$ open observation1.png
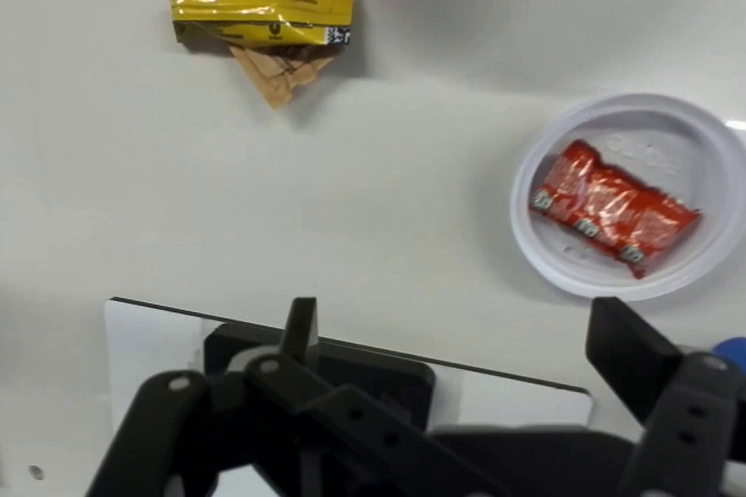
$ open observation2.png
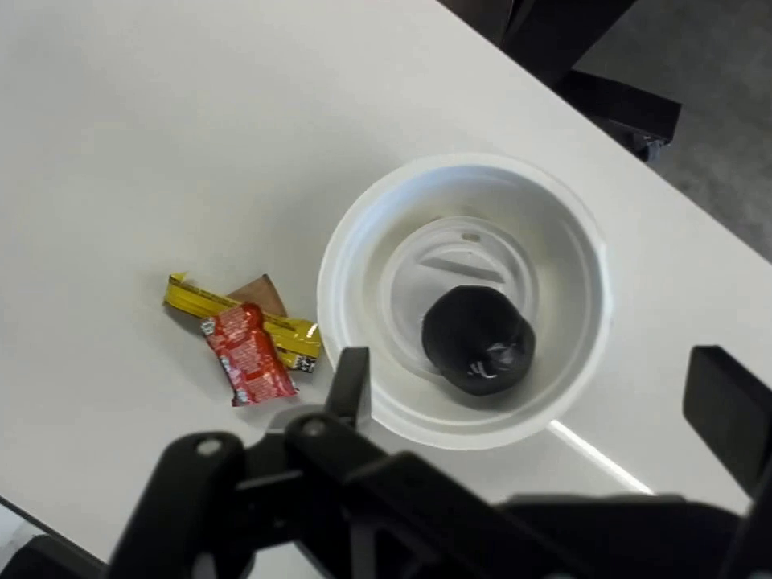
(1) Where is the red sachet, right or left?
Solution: left
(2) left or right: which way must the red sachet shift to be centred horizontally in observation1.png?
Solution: left
